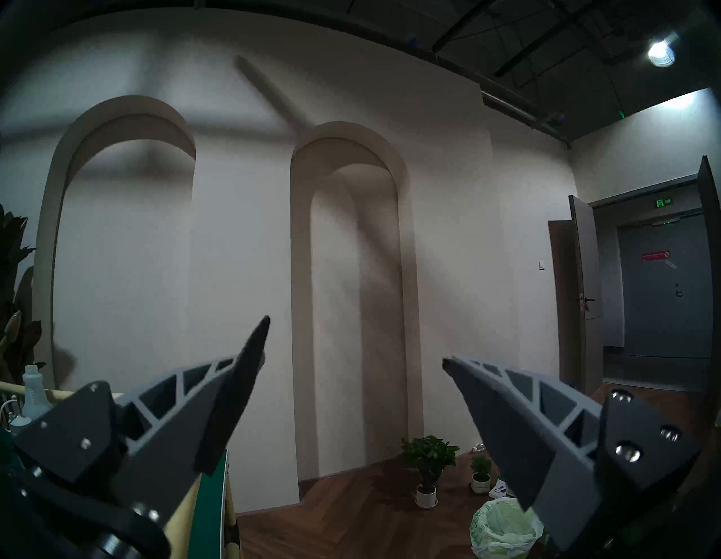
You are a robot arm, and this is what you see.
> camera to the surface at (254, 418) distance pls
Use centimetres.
I'd estimate 130.8 cm.
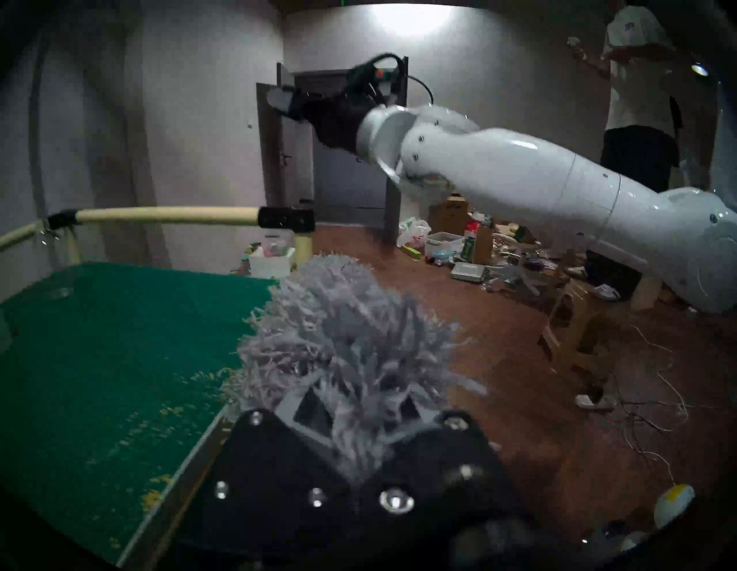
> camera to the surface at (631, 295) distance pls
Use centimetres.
I'd estimate 110.1 cm.
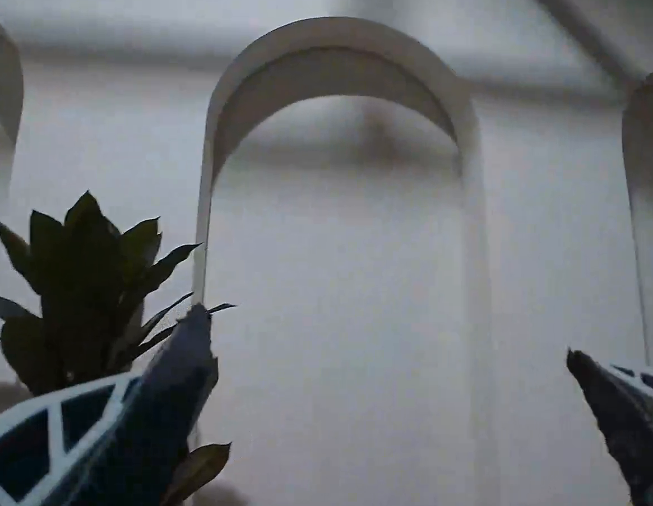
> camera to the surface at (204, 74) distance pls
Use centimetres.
I'd estimate 152.3 cm.
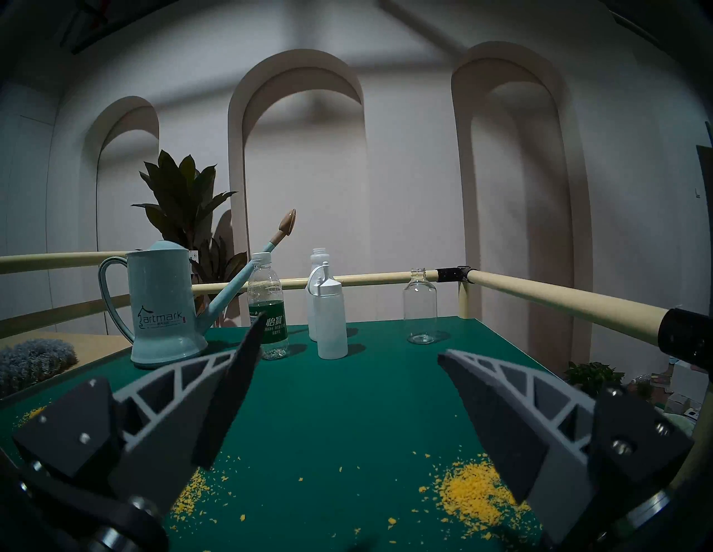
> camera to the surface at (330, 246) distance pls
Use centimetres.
I'd estimate 168.8 cm.
